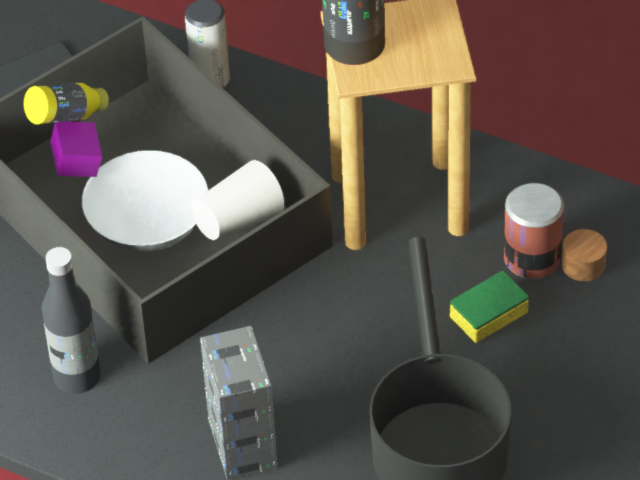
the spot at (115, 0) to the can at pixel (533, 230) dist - 1.7 m
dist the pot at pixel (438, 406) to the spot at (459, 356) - 0.1 m
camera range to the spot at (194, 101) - 3.8 m
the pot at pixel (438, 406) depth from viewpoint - 3.5 m
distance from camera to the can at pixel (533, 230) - 3.6 m
